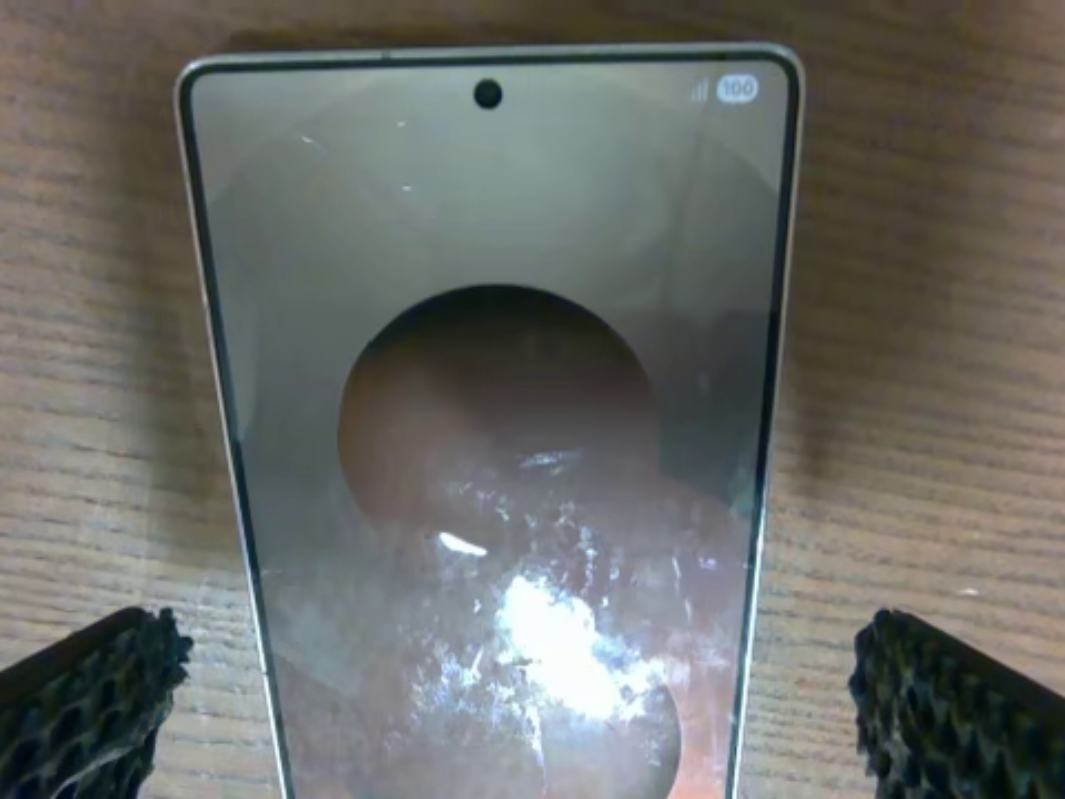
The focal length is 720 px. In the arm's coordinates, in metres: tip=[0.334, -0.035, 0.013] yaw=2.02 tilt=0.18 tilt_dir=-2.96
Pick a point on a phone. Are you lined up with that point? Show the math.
Phone: at (495, 218)
Spot straight below the gripper: (507, 598)
Error right in the image ≈ -0.002 m
Error up in the image ≈ 0.056 m
Image right, in the arm's axes = (cos(yaw), sin(yaw)) = (cos(2.02), sin(2.02)) = (-0.434, 0.901)
Image up, in the arm's axes = (-sin(yaw), cos(yaw)) = (-0.901, -0.434)
Move = error right × image right + error up × image up = -0.002 × (-0.434, 0.901) + 0.056 × (-0.901, -0.434) = (-0.050, -0.026) m
Goal = tip + move = (0.334, -0.035) + (-0.050, -0.026) = (0.284, -0.061) m
Length of the move = √((-0.050)² + (-0.026)²) = 0.056 m
Lined up (within 0.02 m)? 0.056 ≥ 0.02, so no
